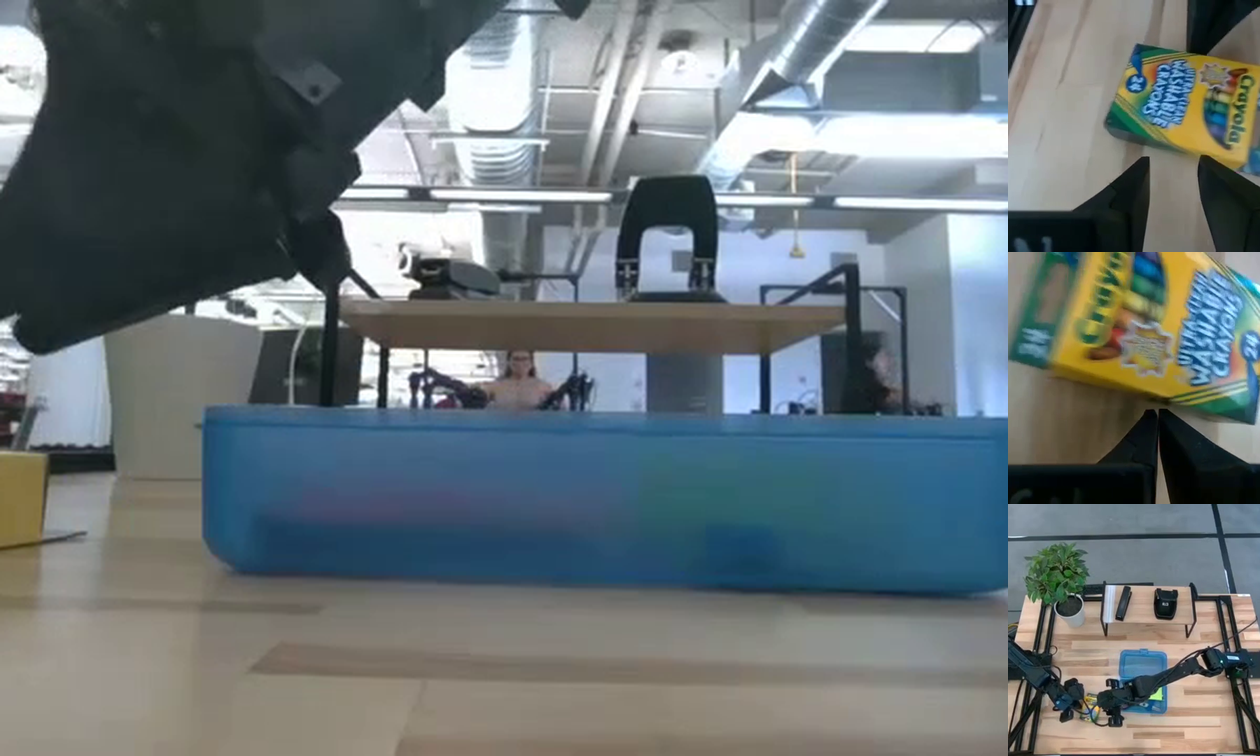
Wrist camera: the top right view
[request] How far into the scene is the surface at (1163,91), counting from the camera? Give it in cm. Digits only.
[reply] 15.7
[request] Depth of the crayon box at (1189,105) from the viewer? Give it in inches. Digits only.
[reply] 5.9
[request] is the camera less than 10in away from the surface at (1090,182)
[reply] yes
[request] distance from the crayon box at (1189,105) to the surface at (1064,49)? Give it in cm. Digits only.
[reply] 14.6
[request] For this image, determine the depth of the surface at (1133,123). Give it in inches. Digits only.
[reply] 6.1
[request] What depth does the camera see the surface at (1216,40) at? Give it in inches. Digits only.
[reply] 6.4
